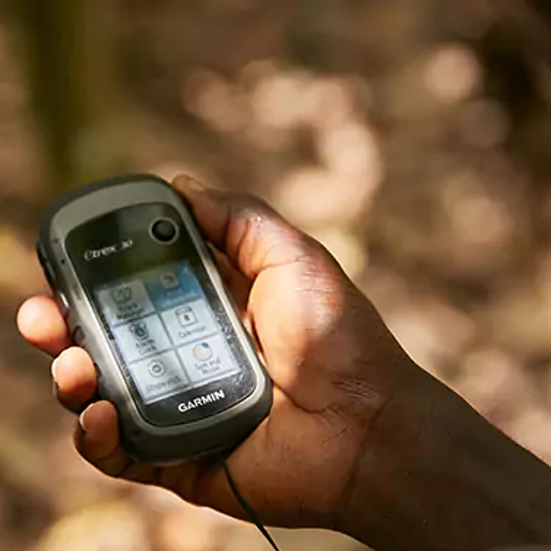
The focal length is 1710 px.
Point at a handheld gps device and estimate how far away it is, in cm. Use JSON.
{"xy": [152, 319], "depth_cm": 59.1}
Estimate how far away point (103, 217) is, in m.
0.602
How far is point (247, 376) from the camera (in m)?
0.577
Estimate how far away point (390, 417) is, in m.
0.559
